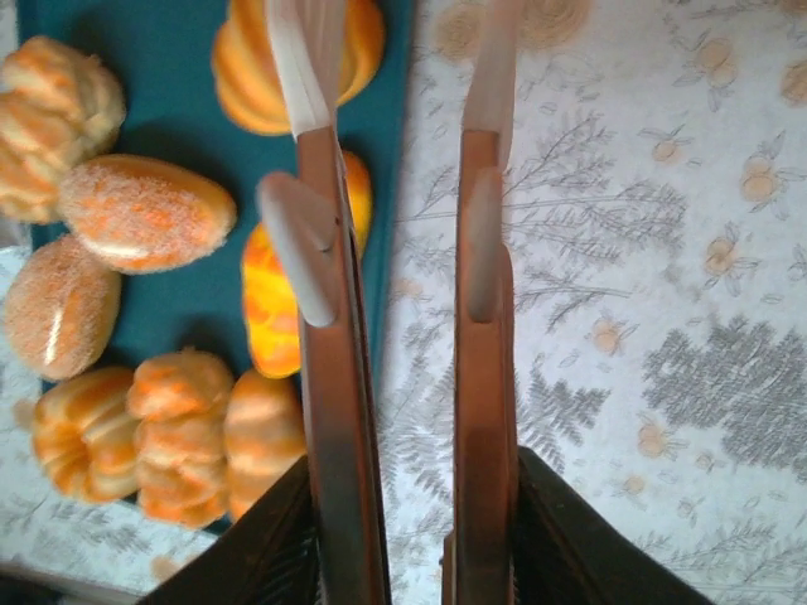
sideways + vertical offset from gripper axis to the smooth dark teal tray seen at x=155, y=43
Give it in centimetres. Count left and up as positive.
Answer:
(15.4, 8.2)
Figure out whether the bread seen at x=63, y=299 lies left or right of the hand.
Answer:
left
Depth to the bread seen at x=63, y=299, please. Give it in centimetres.
Answer:
29.5
